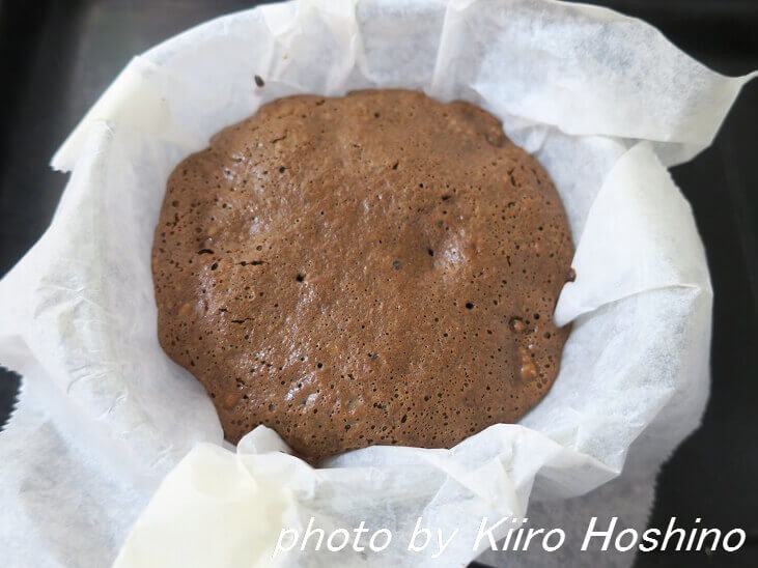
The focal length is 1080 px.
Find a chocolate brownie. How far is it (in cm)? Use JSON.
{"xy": [364, 271], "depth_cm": 39.1}
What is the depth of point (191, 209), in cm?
40.4
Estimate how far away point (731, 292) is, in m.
0.444
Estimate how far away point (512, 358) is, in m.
0.395
